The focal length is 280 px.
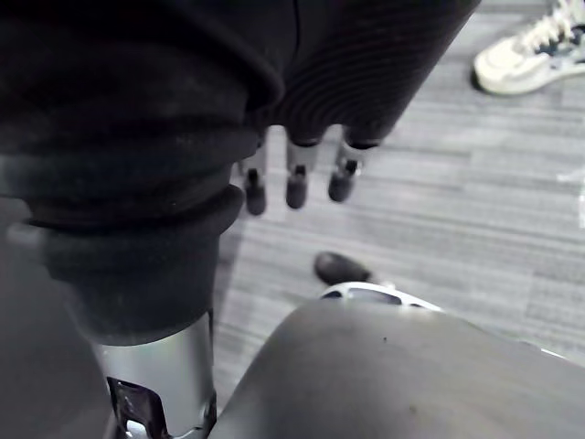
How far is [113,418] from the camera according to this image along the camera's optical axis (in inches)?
3.13

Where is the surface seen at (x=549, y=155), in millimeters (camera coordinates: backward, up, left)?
(-500, 137, -485)

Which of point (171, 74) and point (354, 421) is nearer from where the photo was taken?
point (171, 74)

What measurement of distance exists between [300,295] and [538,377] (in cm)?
47.9

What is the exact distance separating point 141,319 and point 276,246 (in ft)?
1.790

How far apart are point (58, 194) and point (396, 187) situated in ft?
1.917

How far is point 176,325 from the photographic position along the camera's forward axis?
72 millimetres

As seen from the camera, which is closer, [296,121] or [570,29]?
[296,121]

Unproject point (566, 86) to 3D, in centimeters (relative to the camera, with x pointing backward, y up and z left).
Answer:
(-50.5, 27.1, -53.0)

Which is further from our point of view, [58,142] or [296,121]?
[296,121]

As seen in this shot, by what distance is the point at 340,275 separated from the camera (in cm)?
54.5

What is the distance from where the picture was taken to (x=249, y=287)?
61.5cm

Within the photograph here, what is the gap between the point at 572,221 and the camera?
0.476 meters

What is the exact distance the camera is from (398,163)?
56.7 centimetres

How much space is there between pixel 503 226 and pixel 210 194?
60.7 centimetres

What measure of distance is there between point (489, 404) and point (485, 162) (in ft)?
1.849

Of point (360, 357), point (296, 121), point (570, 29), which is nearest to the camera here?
point (296, 121)

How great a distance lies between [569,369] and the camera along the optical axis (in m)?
0.132

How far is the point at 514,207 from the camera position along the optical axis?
0.503 meters

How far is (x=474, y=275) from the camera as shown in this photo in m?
0.505

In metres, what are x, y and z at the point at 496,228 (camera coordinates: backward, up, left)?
(-0.506, 0.003, -0.389)

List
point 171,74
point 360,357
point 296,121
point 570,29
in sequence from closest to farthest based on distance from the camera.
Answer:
point 171,74 < point 296,121 < point 360,357 < point 570,29
